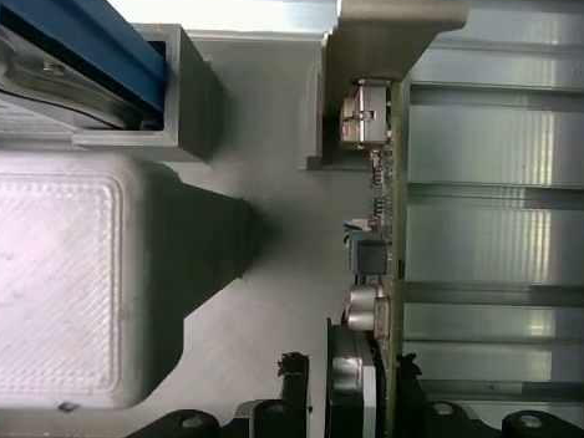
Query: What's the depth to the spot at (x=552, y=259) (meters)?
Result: Looks like 0.191 m.
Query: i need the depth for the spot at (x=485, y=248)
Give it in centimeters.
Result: The depth is 19.4 cm.
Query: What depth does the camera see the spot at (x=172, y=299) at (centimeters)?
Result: 6.2 cm from the camera.
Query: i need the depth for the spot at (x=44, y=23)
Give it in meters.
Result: Around 0.089 m.
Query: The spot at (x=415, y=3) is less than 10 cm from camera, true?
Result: yes
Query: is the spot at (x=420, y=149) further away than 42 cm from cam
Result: no
